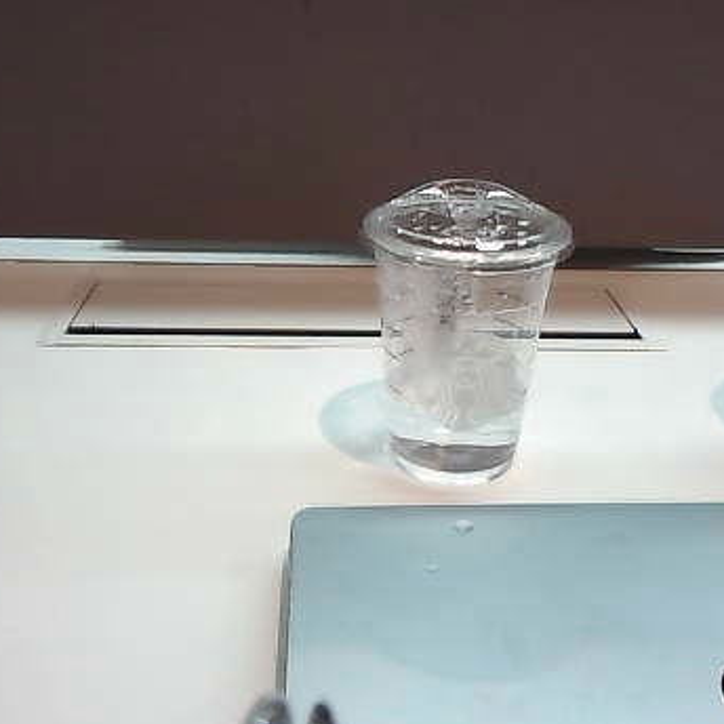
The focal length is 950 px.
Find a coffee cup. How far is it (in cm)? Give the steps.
Position in the image: (468, 358)
Opposite edges: (467, 179), (467, 483)
Span in pixels = 483 - 179 = 304 px
True span ≈ 14.6 cm
Depth = focal length · true span / span in pixels = 950 · 14.6 / 304 = 45.6 cm
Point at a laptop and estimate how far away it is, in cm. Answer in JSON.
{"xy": [689, 678], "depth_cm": 32.0}
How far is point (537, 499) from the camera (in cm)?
45.2
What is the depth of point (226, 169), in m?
0.703
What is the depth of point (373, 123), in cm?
69.2
